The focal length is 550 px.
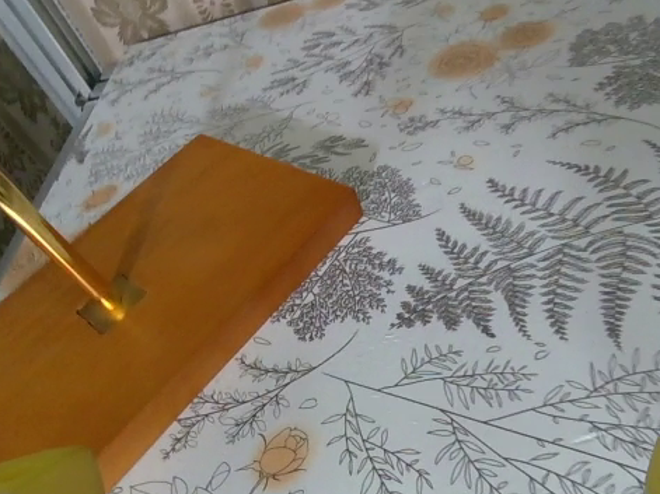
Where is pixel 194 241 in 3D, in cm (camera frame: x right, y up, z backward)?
(-6.4, 0.2, -26.3)

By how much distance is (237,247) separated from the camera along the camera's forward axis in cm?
25.2

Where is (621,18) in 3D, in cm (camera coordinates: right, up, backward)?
(17.0, 13.3, -31.2)

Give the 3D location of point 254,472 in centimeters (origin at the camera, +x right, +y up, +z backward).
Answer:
(-2.7, -8.1, -19.3)

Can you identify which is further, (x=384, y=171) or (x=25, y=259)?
(x=25, y=259)

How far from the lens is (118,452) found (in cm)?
20.2

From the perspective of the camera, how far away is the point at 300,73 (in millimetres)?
377

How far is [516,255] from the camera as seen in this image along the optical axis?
222 mm

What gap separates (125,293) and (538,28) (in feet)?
0.918

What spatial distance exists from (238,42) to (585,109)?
10.92 inches

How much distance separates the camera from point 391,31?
38.0 cm

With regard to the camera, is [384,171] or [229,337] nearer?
[229,337]

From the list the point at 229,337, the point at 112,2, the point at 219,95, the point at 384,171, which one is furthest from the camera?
the point at 112,2

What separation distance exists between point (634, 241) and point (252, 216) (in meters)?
0.166

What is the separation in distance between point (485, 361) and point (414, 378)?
0.088 feet

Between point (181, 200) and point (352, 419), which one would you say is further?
point (181, 200)

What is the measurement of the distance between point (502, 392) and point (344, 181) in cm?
14.3

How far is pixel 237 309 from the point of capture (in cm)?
22.8

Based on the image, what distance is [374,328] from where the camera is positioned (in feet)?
0.720

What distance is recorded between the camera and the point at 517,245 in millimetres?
225

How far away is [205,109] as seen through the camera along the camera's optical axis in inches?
15.07

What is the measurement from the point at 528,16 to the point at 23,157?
40.6 centimetres

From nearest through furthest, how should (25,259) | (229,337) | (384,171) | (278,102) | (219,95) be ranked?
(229,337) < (384,171) < (25,259) < (278,102) < (219,95)
